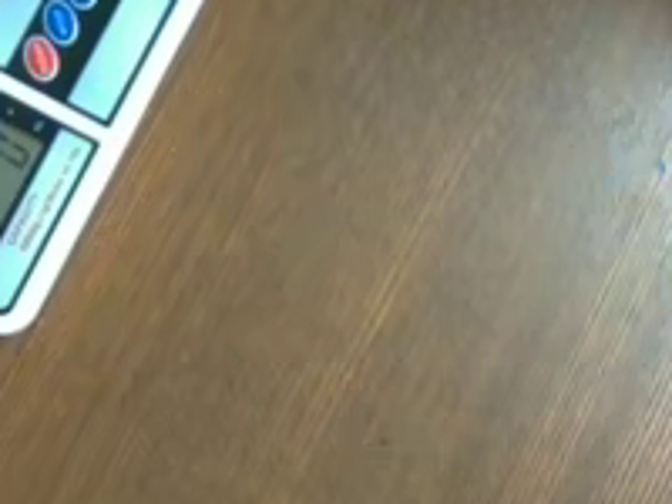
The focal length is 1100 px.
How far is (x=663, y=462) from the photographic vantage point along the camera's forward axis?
388 mm

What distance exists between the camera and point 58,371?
363mm

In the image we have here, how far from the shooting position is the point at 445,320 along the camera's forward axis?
387mm

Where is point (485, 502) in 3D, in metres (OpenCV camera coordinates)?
(0.048, 0.084, 0.376)

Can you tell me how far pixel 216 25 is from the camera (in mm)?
397

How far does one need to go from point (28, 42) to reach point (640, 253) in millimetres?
222

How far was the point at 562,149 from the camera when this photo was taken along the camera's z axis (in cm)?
40.6

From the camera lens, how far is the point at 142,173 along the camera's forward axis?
38.1 centimetres

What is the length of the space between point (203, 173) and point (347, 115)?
0.180ft

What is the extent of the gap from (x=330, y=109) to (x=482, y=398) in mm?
113

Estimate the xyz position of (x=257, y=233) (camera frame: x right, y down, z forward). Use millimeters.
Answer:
(-29, -6, 383)

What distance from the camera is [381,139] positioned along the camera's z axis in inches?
15.63

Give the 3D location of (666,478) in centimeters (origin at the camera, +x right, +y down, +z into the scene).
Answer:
(10.8, 7.7, 38.7)

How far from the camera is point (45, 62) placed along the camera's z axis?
364mm

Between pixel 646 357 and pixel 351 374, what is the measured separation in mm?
100

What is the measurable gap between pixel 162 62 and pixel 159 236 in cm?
6.0

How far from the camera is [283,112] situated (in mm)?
394
